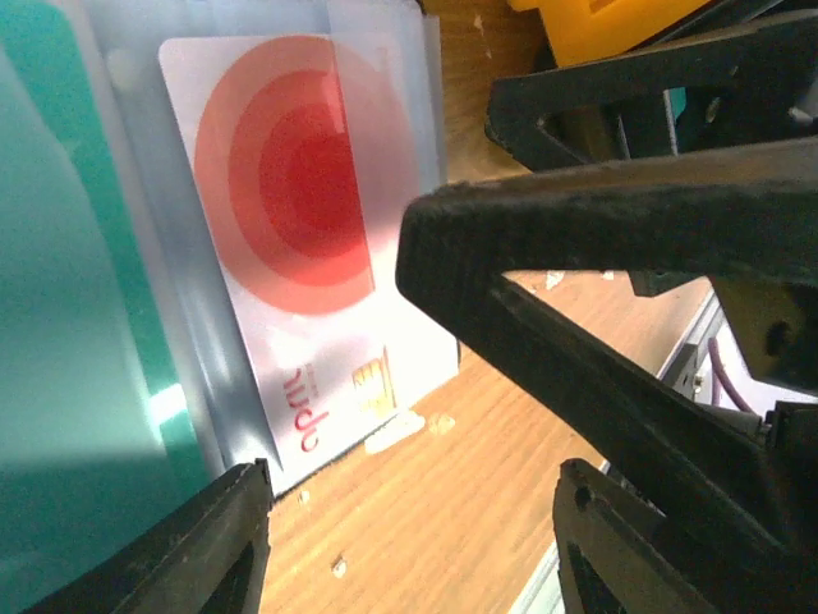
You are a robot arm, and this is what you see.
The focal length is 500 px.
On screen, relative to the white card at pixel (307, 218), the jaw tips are lower.
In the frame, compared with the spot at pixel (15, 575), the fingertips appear higher.
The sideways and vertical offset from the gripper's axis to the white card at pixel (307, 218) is 21 mm left and 46 mm up.
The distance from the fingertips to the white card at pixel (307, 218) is 57 mm.
